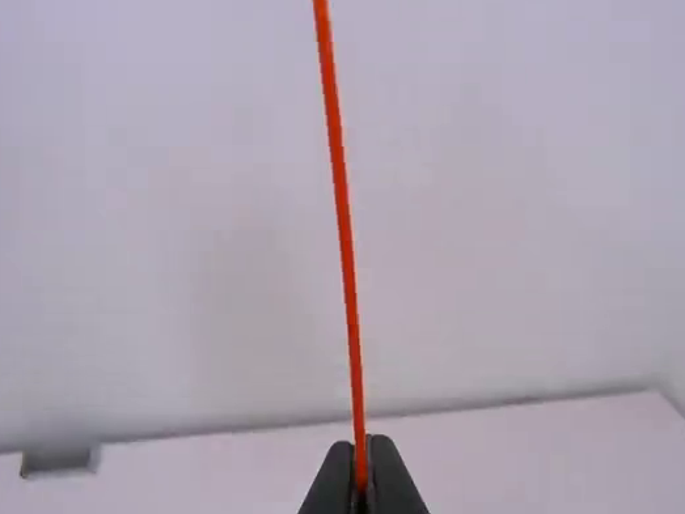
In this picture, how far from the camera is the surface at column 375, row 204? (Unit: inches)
18.0
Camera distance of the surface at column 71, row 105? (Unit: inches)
13.8
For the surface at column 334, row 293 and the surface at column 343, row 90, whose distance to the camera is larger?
surface at column 334, row 293
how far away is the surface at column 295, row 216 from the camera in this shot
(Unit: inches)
17.5
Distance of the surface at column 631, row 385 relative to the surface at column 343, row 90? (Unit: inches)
26.0
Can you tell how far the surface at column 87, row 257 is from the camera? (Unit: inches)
16.4
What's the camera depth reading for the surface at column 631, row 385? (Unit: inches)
30.0
